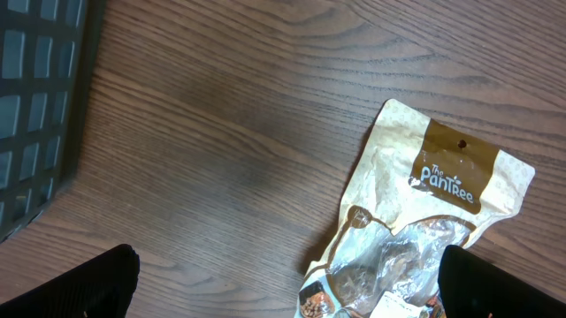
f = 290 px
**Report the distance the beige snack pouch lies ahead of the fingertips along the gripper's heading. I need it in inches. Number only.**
5.5

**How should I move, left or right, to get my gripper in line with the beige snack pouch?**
right

